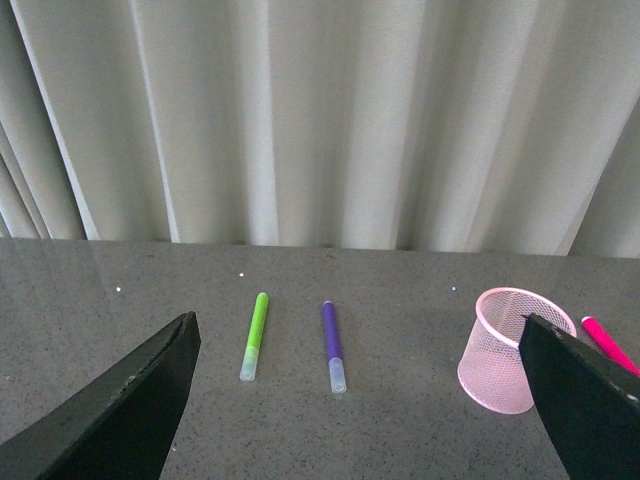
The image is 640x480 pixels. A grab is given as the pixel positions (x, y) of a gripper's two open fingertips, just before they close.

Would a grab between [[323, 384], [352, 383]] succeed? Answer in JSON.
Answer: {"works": true}

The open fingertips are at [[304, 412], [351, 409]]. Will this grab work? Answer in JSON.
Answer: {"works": false, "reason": "misses"}

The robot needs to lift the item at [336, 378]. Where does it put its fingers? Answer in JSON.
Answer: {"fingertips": [[320, 379], [352, 376]]}

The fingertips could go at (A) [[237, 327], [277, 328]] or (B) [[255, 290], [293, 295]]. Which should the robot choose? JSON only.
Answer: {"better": "A", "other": "misses"}

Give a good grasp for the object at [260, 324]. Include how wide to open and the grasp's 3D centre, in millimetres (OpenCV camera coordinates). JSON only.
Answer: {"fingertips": [[241, 334], [270, 335]], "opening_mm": 35, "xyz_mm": [-76, 106, 476]}

